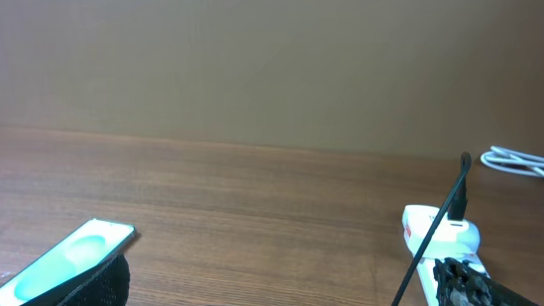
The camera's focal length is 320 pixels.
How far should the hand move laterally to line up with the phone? left by 0.213 m
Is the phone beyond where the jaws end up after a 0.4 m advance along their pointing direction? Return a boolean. false
